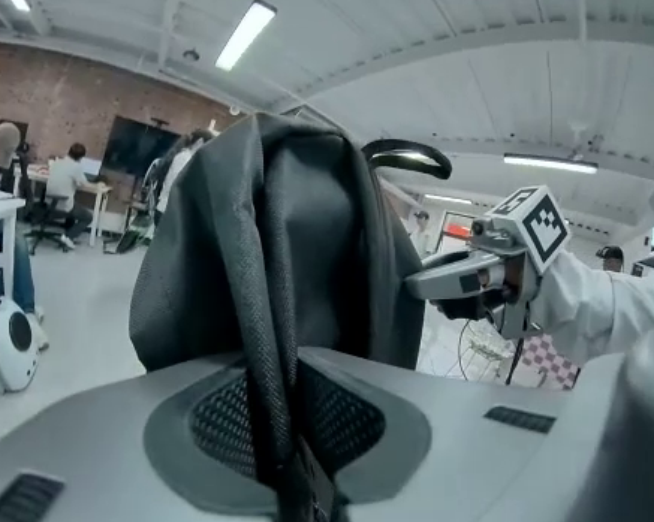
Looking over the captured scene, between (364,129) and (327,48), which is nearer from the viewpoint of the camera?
(327,48)

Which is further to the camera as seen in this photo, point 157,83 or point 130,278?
point 157,83

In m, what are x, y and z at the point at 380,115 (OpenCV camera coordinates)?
(0.886, -2.153, 3.019)

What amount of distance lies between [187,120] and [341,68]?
2.393m

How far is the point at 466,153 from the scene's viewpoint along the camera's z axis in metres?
2.992

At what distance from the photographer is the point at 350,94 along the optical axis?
8.613 ft

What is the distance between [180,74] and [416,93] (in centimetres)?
333.4

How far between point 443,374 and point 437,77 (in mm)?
3000

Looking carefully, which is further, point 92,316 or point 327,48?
point 327,48

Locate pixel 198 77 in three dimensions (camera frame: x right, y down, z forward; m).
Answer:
(-1.869, -2.821, 2.405)

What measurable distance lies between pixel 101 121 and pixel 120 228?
160.7cm

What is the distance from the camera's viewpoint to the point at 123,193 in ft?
7.577

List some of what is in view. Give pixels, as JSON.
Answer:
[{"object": "bag", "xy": [319, 243]}, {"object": "black shoulder strap", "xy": [261, 317]}]

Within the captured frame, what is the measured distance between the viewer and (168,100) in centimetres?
230.6

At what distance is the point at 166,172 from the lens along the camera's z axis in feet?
4.239

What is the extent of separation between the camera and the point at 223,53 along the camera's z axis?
1.516 m

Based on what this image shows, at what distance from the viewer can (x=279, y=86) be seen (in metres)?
2.422

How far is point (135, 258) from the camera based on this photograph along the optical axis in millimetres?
2195
